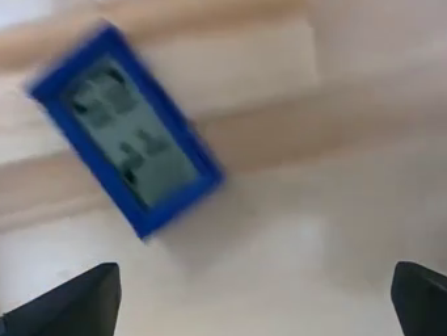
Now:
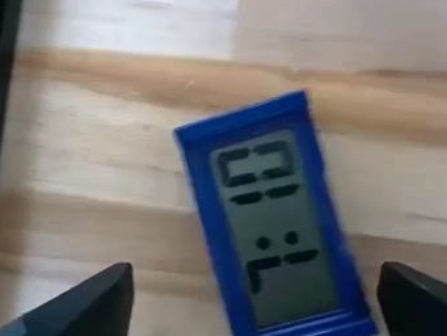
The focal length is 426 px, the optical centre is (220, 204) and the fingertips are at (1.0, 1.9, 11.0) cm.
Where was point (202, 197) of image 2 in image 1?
[70, 132]
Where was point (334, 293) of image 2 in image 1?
[190, 167]
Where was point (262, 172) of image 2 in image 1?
[104, 96]
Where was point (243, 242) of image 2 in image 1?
[112, 153]
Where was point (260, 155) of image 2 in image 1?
[98, 83]
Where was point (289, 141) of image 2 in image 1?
[113, 64]
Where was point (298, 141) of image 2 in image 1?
[120, 61]
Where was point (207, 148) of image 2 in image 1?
[57, 93]
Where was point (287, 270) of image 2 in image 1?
[151, 163]
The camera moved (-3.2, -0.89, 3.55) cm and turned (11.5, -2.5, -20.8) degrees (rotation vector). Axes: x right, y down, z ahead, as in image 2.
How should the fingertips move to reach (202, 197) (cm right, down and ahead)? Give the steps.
Match in image 1: (70, 132)
Lens distortion: small
Without the rotation = (70, 132) rotated by (-11.5, 2.5, 20.8) degrees = (112, 173)
Parallax in x = 112 - 202 = -90 px
Pixels from centre = 112 - 220 = -108 px
Depth = (focal length * move right - pixels from centre * move ahead) / parallax = (426 * (-3.2) - (-108) * 3.55) / (-90) = (-1363.2 - (-383.4)) / (-90) = -979.8 / (-90) = 10.9 cm
Right of the camera = (x - centre x) * depth / focal length = (202 - 220) * 10.9 / 426 = -0.5 cm
Down from the camera = (y - centre y) * depth / focal length = (197 - 204) * 10.9 / 426 = -0.2 cm
Offset = (right, down, depth) - fingertips = (-0.5, -0.2, 10.9) - (1.0, 1.9, 11.0) = (-1.5, -2.1, -0.1) cm
Between the fingers? no
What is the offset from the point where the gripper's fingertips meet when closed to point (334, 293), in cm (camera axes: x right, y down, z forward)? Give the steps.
Match in image 1: (190, 167)
Lens distortion: small
Without the rotation = (190, 167) rotated by (-11.5, 2.5, 20.8) degrees = (208, 246)
Parallax in x = 208 - 334 = -126 px
Pixels from centre = 208 - 220 = -12 px
Depth = (focal length * move right - pixels from centre * move ahead) / parallax = (426 * (-3.2) - (-12) * 3.55) / (-126) = (-1363.2 - (-42.6)) / (-126) = -1320.6 / (-126) = 10.5 cm
Right of the camera = (x - centre x) * depth / focal length = (334 - 220) * 10.5 / 426 = 2.8 cm
Down from the camera = (y - centre y) * depth / focal length = (293 - 204) * 10.5 / 426 = 2.2 cm
Offset = (right, down, depth) - fingertips = (2.8, 2.2, 10.5) - (1.0, 1.9, 11.0) = (1.8, 0.3, -0.5) cm
Between the fingers? yes
